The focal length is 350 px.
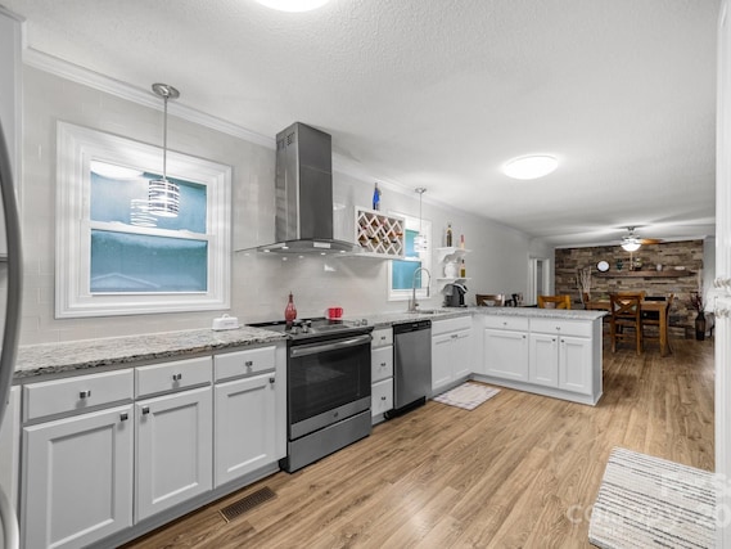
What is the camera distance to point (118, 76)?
2.09 m

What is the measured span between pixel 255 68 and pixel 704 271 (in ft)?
32.4

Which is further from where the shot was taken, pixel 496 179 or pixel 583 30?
pixel 496 179

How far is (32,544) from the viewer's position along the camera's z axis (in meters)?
1.44

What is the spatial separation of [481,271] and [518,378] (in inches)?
93.3

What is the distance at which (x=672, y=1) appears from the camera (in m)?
1.40

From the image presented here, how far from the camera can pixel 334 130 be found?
2.73 metres

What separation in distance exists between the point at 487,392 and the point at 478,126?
2678 mm

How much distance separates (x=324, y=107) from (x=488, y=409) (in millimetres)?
2937

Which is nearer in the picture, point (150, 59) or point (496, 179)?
point (150, 59)

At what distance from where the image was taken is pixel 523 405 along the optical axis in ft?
11.0

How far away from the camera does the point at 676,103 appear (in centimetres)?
217

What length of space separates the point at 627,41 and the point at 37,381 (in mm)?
2991

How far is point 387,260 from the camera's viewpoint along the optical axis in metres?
3.96

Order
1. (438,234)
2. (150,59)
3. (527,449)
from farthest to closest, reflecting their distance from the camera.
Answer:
(438,234) > (527,449) > (150,59)

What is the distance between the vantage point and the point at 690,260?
24.9ft

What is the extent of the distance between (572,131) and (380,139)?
148cm

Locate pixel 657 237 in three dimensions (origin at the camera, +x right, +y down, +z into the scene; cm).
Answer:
(660, -84, 762)

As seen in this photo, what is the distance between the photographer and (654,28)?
155 centimetres

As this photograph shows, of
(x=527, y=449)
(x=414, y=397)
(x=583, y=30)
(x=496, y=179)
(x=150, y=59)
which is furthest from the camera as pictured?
(x=496, y=179)

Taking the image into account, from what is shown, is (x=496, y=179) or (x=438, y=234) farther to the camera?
(x=438, y=234)

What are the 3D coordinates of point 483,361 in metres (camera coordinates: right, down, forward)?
(1.40, 1.03, 4.08)

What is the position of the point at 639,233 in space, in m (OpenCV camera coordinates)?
(5.75, -0.86, 7.09)
